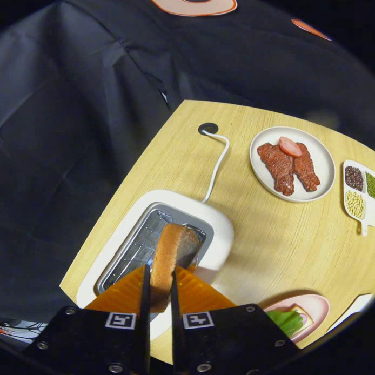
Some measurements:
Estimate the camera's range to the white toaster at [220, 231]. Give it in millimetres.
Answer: 158 mm
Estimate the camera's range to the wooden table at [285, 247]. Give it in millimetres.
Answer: 272 mm
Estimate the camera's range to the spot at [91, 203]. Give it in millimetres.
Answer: 776 mm
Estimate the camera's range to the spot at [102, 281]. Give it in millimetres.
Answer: 159 mm
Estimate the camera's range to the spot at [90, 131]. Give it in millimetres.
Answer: 654 mm
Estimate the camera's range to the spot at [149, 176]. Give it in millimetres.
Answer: 437 mm
